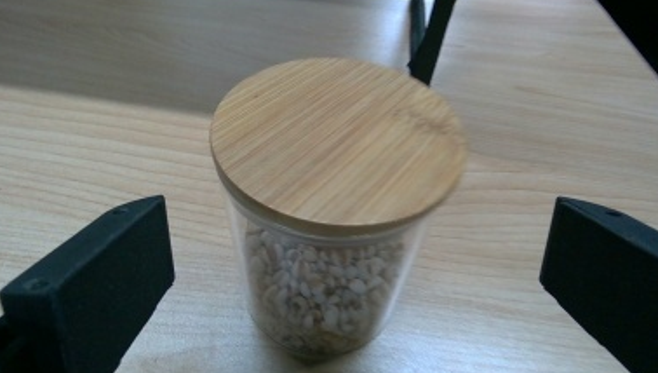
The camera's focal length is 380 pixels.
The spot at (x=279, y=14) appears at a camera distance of 0.359 m.
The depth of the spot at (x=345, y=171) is 0.108 m.
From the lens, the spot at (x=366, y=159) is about 0.111 m away.
